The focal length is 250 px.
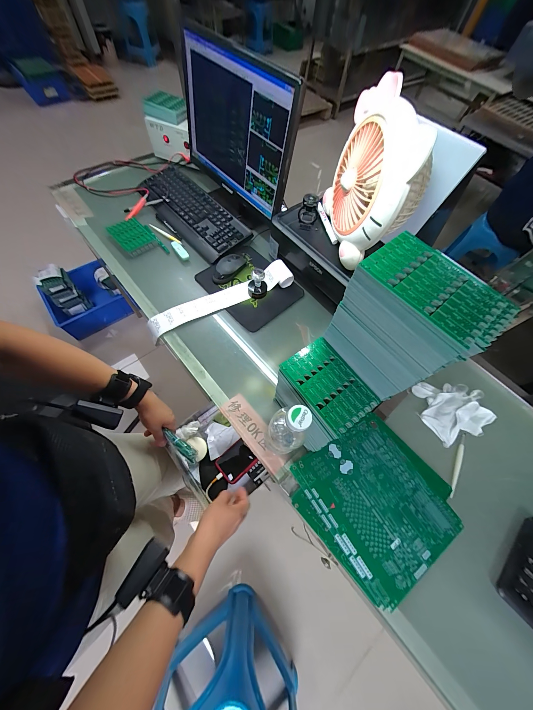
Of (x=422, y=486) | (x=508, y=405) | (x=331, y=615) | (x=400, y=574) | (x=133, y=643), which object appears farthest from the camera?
(x=331, y=615)

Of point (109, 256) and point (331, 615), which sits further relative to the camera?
point (331, 615)

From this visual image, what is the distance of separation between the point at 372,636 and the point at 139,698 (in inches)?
45.00

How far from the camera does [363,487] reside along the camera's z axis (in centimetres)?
46.4

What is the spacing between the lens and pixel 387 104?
414 mm

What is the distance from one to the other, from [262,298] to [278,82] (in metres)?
0.428

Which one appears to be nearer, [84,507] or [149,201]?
[84,507]

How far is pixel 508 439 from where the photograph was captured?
1.990 ft

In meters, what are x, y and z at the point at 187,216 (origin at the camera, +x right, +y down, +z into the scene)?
(-0.242, -0.425, 0.748)

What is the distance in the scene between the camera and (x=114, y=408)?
0.416 metres

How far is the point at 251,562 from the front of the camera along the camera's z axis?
3.840 ft

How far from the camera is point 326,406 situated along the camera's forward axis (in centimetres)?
34.3

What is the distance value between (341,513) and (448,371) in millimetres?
445

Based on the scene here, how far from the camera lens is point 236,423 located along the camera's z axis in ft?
1.736

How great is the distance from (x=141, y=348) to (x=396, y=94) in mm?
1524

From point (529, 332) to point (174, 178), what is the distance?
229.7 centimetres

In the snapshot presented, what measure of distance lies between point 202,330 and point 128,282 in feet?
0.823

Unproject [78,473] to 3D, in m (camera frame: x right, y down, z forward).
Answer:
(-0.251, 0.158, 0.327)

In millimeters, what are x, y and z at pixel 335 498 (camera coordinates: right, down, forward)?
(126, 264, 452)

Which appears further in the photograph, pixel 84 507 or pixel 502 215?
pixel 502 215

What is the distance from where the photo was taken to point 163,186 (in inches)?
31.76

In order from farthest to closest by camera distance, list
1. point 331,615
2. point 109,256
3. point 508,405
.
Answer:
point 331,615
point 109,256
point 508,405

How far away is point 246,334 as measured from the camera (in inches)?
24.41
